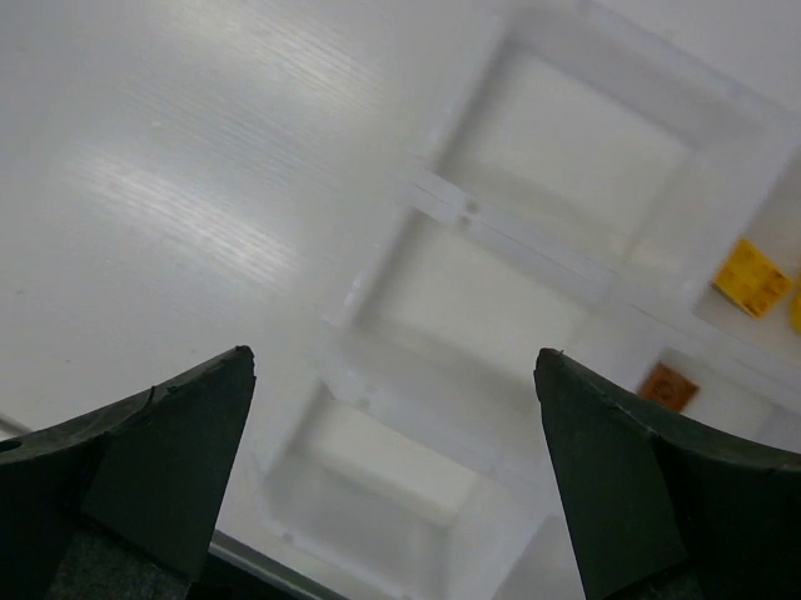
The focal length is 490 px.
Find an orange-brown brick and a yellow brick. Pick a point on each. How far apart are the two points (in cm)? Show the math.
Orange-brown brick: at (667, 385), depth: about 34.1 cm
Yellow brick: at (752, 278), depth: about 31.1 cm
Difference across the image: about 8.4 cm
Depth difference = 34.1 - 31.1 = 3.0 cm
Distance = sqrt(difference across the image^2 + depth difference^2) = sqrt(8.4^2 + 3.0^2) = 8.9 cm
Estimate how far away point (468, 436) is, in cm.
29.4
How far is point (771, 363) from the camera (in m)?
0.27
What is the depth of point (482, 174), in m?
0.34
